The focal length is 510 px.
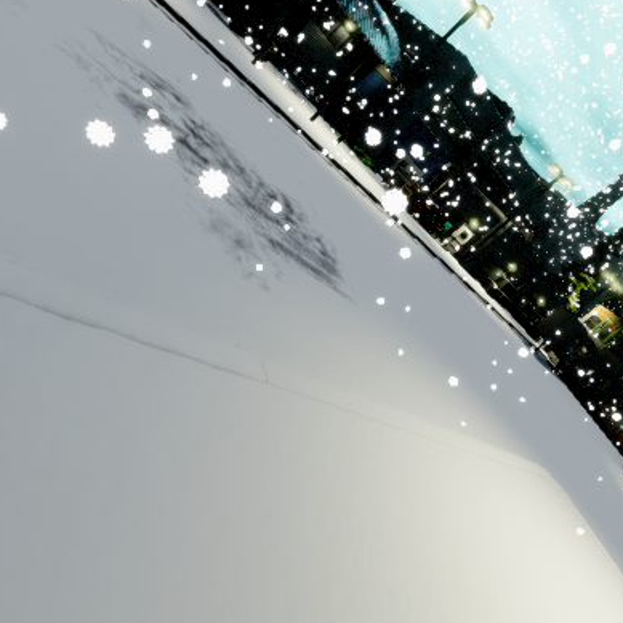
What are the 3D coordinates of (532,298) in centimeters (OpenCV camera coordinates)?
(2056, -123, 4498)

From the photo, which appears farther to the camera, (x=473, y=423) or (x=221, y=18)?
(x=221, y=18)

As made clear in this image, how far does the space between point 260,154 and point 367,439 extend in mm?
9274

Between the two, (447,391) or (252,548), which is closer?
(252,548)

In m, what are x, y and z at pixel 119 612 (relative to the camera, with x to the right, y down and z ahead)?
(-0.92, 1.48, 2.79)

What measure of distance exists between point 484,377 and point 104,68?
1291 cm

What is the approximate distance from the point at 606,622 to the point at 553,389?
982 inches

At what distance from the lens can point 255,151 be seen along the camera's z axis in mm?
13082

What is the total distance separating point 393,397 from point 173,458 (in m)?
5.30

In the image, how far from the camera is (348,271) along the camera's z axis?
11.9 m

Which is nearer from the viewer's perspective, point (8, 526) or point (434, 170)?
point (8, 526)

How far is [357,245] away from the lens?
48.6ft

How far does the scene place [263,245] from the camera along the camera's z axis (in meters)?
8.80

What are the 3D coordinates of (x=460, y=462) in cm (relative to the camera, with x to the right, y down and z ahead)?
(239, 237, 797)

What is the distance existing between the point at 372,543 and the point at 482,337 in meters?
18.9

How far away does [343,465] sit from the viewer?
17.4 feet

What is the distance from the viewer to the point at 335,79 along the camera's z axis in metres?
40.9

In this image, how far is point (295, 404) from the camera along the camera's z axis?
17.8 ft

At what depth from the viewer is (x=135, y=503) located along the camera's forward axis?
10.8 feet

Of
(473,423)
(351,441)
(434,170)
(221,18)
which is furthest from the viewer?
(434,170)

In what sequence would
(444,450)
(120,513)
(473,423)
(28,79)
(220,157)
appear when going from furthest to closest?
(473,423) > (220,157) > (444,450) > (28,79) > (120,513)

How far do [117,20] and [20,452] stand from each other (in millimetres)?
11490

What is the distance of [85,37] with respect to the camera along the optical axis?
363 inches
